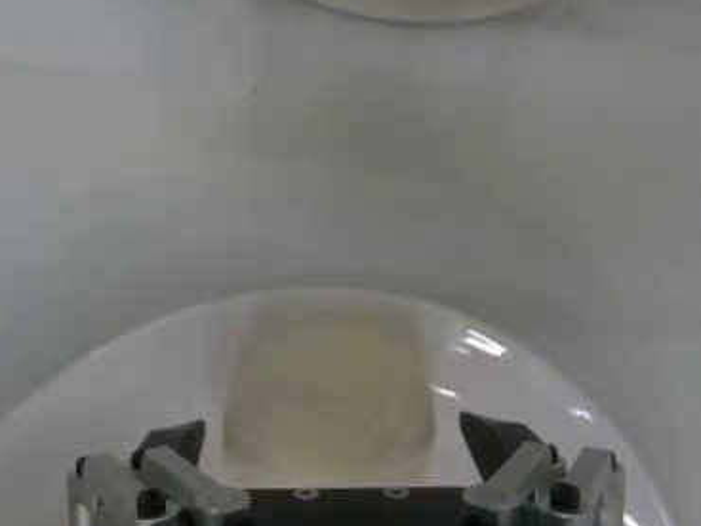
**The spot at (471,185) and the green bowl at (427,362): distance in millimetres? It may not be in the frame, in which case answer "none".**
none

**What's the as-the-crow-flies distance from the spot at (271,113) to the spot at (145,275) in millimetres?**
86 mm

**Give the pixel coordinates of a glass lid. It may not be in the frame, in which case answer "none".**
none

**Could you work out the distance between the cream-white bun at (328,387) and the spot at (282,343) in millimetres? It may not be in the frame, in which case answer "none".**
25 mm

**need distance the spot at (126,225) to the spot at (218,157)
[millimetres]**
47 mm

